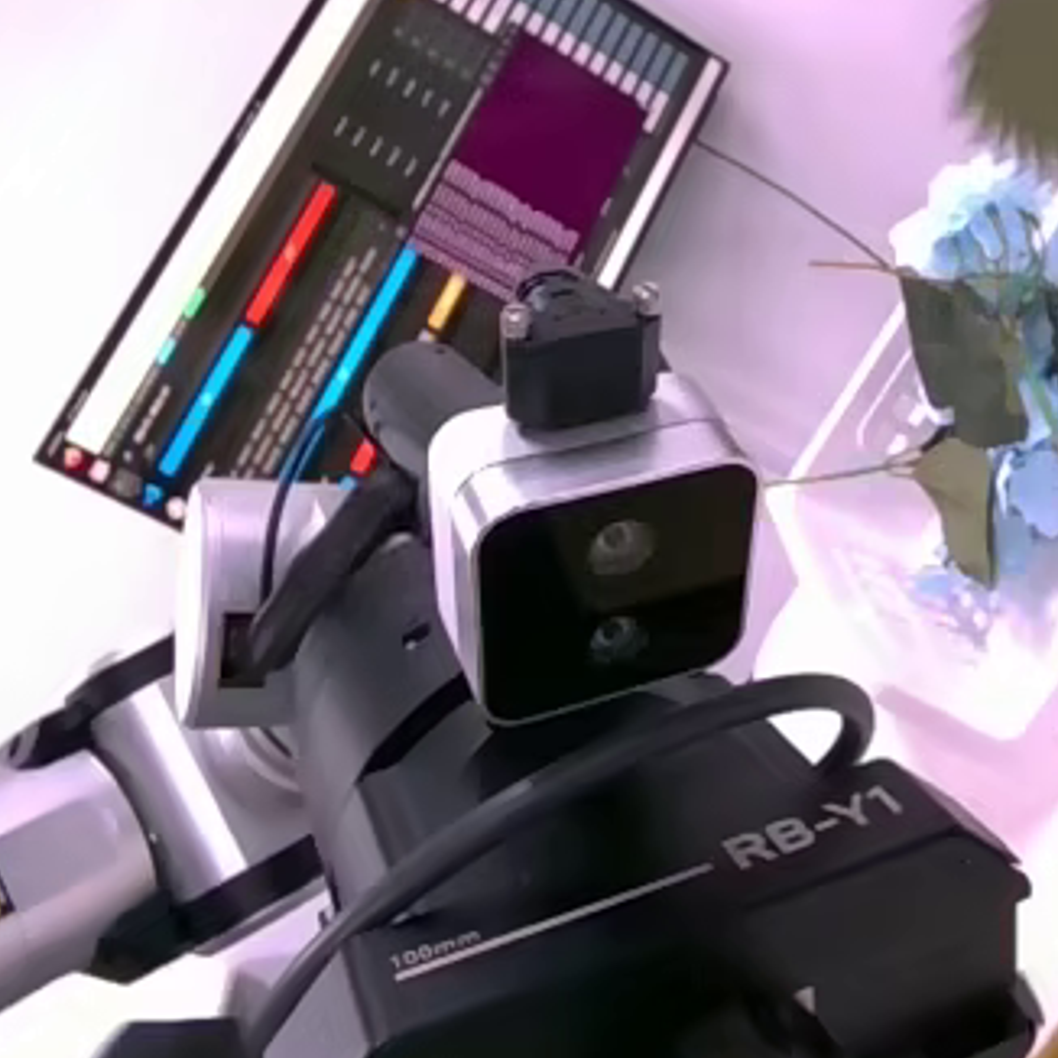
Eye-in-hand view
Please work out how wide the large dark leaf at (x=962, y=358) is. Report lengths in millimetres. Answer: Roughly 54 mm.
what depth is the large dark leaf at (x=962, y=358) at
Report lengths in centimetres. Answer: Looks like 70.7 cm.
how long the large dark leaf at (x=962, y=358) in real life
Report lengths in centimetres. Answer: It's 9.3 cm long.
